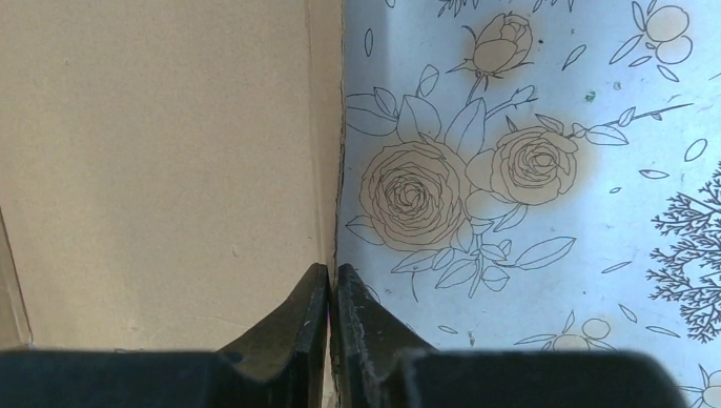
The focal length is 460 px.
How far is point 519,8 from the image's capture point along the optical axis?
143 mm

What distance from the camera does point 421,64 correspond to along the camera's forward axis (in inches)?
6.08

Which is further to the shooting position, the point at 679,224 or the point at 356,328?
the point at 679,224

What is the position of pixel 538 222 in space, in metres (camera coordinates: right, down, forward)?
(0.060, 0.006, 0.157)

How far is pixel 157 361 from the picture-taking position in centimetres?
3.2

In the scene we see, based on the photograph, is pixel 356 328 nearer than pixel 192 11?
Yes

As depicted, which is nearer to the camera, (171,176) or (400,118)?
(400,118)

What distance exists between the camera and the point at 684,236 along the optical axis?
14.6 cm

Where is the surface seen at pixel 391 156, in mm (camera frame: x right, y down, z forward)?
(11, -17, 164)

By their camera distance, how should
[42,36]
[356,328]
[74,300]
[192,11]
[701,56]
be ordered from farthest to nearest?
1. [74,300]
2. [42,36]
3. [192,11]
4. [701,56]
5. [356,328]

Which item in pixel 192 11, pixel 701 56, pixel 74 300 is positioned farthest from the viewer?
pixel 74 300

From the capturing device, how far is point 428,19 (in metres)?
0.151

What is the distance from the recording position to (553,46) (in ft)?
0.470

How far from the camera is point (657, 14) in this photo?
13.5 cm

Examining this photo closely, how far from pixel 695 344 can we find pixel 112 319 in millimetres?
243

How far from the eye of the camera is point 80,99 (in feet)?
0.623

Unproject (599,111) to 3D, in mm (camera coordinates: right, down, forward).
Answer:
(73, -28, 144)

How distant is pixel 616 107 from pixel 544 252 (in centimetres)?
5.1

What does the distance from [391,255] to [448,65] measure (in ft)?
0.230

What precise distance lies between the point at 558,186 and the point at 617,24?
5.0 cm

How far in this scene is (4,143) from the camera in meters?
0.208

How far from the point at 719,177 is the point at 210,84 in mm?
171

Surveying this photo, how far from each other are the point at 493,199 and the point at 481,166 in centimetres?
1.2
